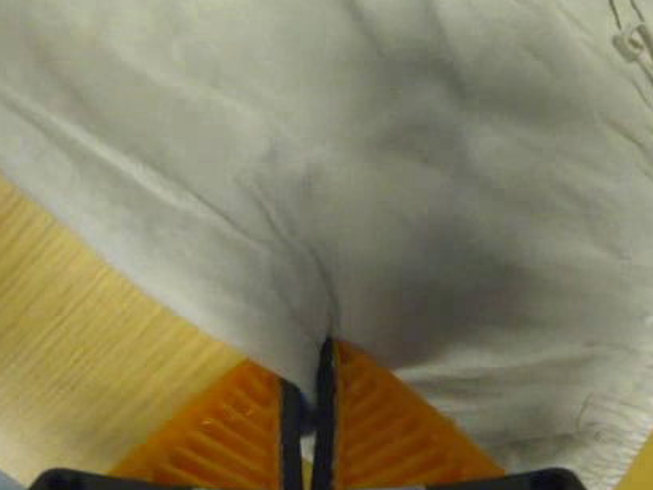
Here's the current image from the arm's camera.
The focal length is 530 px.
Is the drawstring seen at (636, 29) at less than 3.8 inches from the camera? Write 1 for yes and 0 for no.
0
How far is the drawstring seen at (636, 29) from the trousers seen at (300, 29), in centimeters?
15.4 centimeters
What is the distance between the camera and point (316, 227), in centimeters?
17.9 centimeters
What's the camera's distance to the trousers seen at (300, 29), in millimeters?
162 millimeters
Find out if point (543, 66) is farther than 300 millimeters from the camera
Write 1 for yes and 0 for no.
0
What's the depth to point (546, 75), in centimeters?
17.4 centimeters
